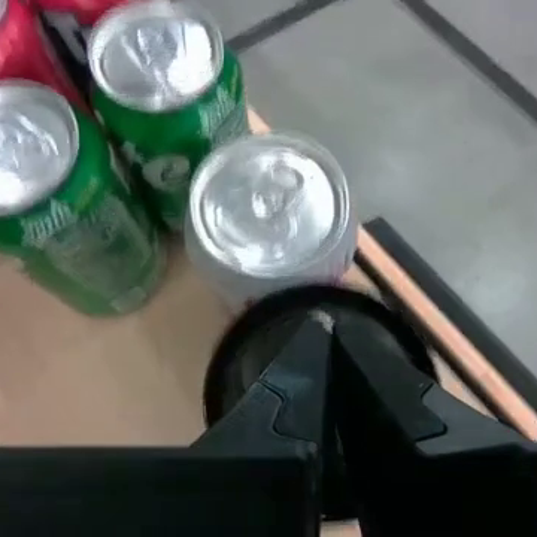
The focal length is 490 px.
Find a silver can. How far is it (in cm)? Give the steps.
Location: (270, 217)
Edges: (186, 237), (348, 193)
Span in the image = √((348 − 186)² + (237 − 193)²) = 168 px
Physical span ≈ 5.7 cm
Distance from the camera = focal length × physical span ÷ span in the image = 490 × 5.7 ÷ 168 = 16.6 cm
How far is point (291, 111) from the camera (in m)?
1.538
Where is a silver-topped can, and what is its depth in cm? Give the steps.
Location: (24, 173)
Edges: (9, 255), (99, 129)
Span in the image = √((99 − 9)² + (255 − 129)²) = 155 px
Physical span ≈ 5.8 cm
Distance from the camera = focal length × physical span ÷ span in the image = 490 × 5.8 ÷ 155 = 18.3 cm
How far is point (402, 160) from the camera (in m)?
1.470
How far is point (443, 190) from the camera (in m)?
1.432
